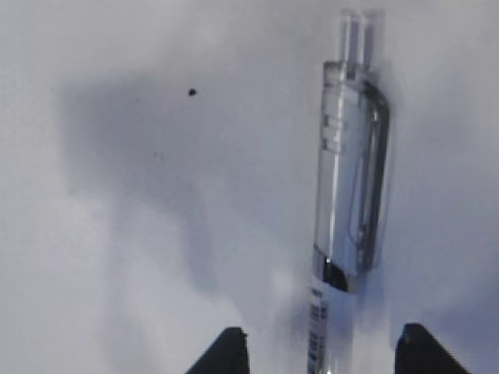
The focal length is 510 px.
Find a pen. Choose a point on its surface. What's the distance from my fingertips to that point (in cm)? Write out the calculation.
Where the fingertips would meet: at (318, 339), depth ≈ 12.1 cm
Pen: at (355, 109), depth ≈ 11.5 cm
Forward = object depth − fingertip depth = 11.5 − 12.1 = -0.6 cm
Right of the fingertips ≈ 0.8 cm
Down from the fingertips ≈ -5.3 cm
Straight-line distance = √(forward² + right² + down²) = √((-0.6)² + 0.8² + (-5.3)²) = 5.4 cm
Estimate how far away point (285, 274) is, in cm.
13.5
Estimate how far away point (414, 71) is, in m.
0.118
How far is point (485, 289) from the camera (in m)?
0.126
